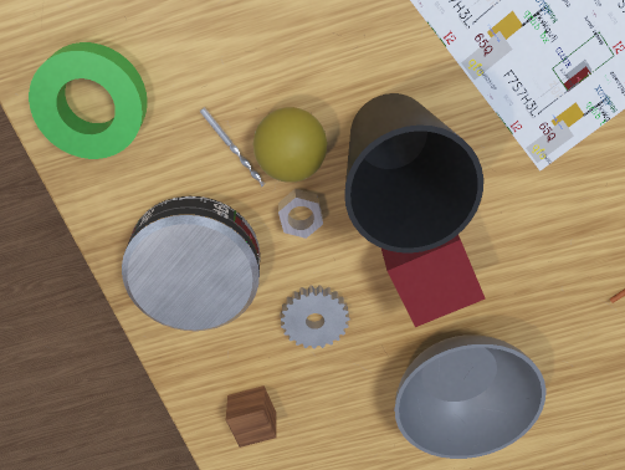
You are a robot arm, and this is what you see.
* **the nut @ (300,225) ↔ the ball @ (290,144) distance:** 76 millimeters
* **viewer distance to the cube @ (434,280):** 425 millimeters
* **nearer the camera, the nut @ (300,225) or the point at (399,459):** the nut @ (300,225)
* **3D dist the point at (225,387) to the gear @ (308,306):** 100 millimeters
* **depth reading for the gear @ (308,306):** 476 millimeters
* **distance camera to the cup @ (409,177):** 424 millimeters
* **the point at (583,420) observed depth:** 551 millimeters
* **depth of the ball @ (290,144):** 386 millimeters
